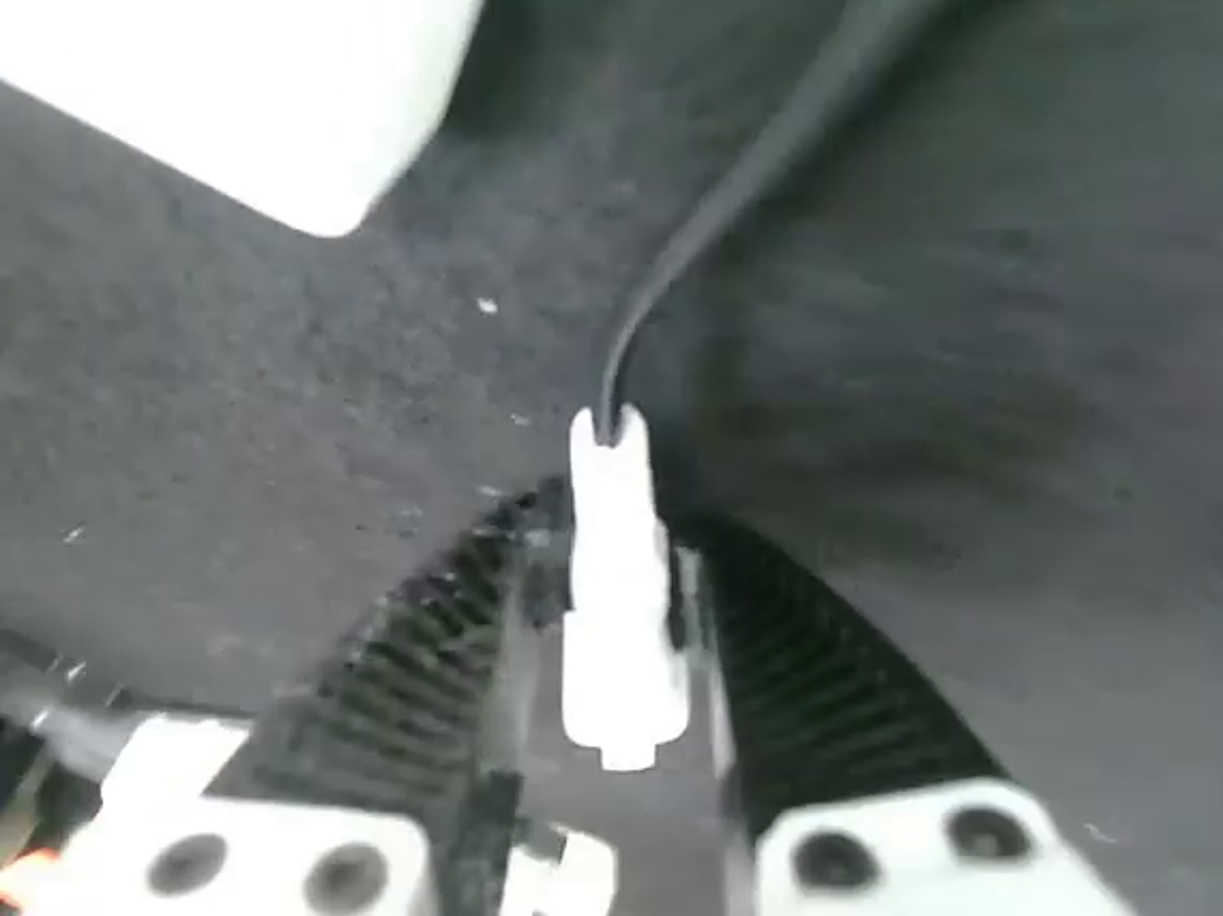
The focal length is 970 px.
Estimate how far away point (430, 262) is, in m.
0.11
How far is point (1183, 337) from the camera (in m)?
0.09
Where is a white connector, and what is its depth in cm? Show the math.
Pixel: (627, 681)
Endpoints: (626, 406), (626, 771)
Apparent size = 771 - 406 = 365 px
True size ≈ 4.7 cm
Distance from the camera = focal length * true size / apparent size = 970 * 4.7 / 365 = 12.5 cm
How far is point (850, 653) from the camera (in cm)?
10.0
